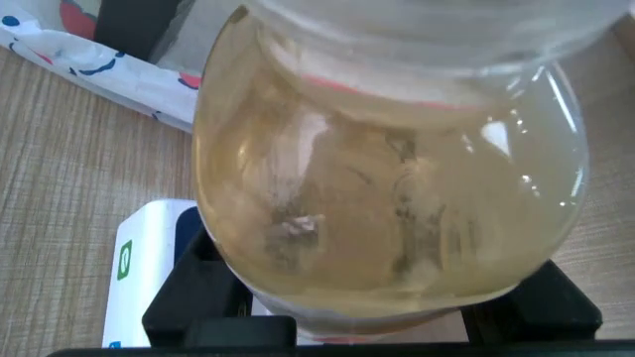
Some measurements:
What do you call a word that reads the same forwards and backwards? A palindrome
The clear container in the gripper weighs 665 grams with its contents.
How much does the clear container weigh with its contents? It weighs 665 grams with its contents.
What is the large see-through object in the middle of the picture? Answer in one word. Jar
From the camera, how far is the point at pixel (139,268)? about 13.4 cm
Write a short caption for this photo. A clear container of pale yellow liquid is held by a black gripper above a wood-grain surface.
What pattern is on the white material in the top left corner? It has red and dark blue printed shapes on a white background.
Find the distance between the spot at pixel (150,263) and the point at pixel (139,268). about 0.7 cm
